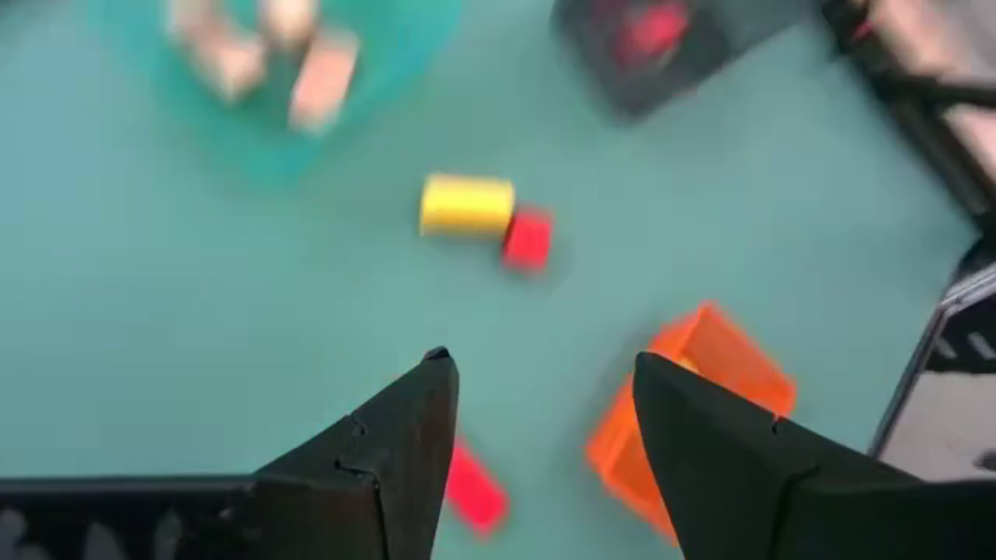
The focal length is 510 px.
tool-frame move to the red block near (478, 500) ... Left 27 mm, down 197 mm and forward 172 mm
the yellow block near (469, 203) depth along approach from fingertips ... 253 mm
end effector lateral offset to the yellow block near (469, 203) ... Left 34 mm
